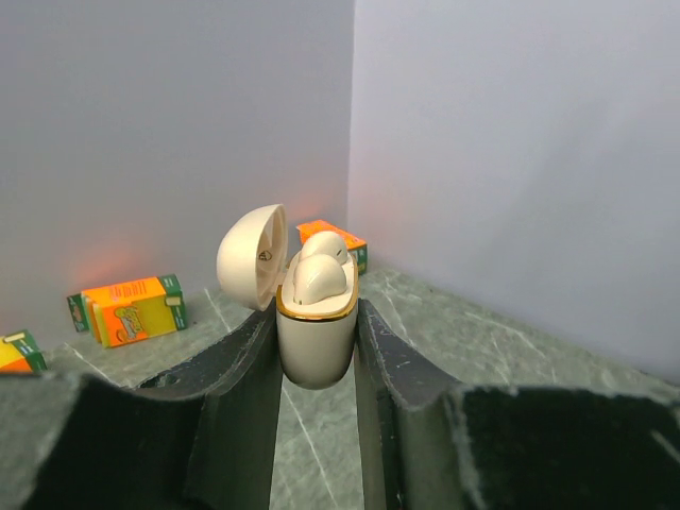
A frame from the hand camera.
camera-to-spot at (294, 101) distance - 791 millimetres
the spot at (294, 73) observed depth - 771 millimetres
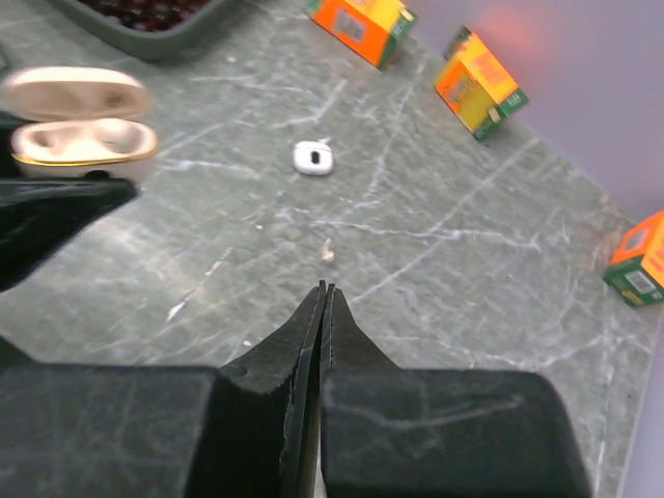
camera-to-spot at (185, 419) distance - 31 millimetres
the spot at (463, 226) observed depth - 604 millimetres
